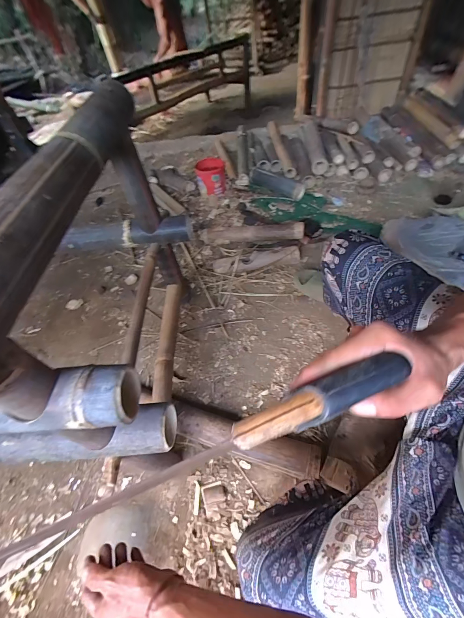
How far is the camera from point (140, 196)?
0.64 m

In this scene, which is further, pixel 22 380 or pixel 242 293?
pixel 242 293

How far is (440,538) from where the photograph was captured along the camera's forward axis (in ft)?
1.11

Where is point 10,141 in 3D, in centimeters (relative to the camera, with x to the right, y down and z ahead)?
(-130.1, -98.4, 167.4)

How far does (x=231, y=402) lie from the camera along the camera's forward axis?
76.6cm

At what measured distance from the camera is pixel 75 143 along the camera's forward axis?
386mm

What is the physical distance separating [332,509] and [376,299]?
0.33m

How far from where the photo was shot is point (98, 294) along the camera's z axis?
1.08m

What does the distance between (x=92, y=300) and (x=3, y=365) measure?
0.89 meters

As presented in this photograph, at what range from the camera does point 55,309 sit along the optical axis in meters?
1.06

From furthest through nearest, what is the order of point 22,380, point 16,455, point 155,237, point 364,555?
point 155,237
point 16,455
point 364,555
point 22,380

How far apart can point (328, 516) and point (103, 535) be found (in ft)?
1.54

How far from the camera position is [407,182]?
1.34 meters

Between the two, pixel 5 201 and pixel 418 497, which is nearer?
pixel 5 201

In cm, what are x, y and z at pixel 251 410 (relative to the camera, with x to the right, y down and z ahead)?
(5.1, 26.5, 74.0)

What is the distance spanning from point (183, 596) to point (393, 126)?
210.5cm

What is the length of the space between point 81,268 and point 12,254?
101.8 cm

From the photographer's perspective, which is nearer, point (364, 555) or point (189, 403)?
point (364, 555)

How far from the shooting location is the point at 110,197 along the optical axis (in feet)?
4.77

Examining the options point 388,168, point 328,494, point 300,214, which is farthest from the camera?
point 388,168

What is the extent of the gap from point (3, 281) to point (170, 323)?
0.58 meters

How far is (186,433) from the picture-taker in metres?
0.69

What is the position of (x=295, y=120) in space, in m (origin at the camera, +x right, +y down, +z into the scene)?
(0.410, -1.214, 1.836)
